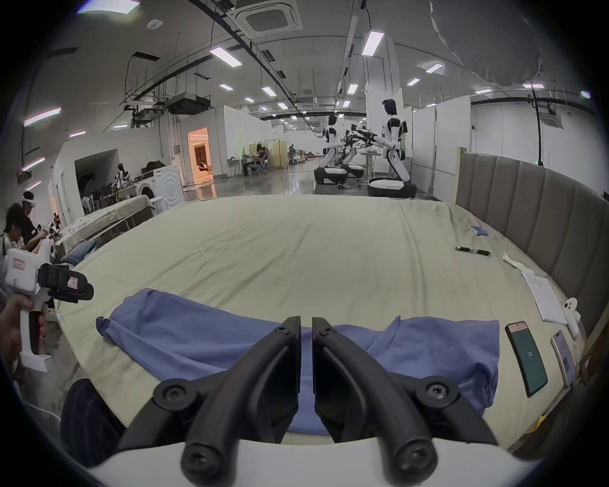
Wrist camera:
Of point (372, 317) and point (454, 173), the one in front from the camera's view is point (372, 317).
The distance from the camera to point (356, 174) is 454.3 cm.
A straight line from point (250, 186) to point (372, 317) would be 486.2 cm long.
In camera coordinates, point (393, 331) has a depth of 21.8 cm.
The real-world distance between point (356, 174) and point (369, 283) is approximately 481.3 cm.
Between point (403, 291) and point (454, 173), the distance is 287.5 cm.
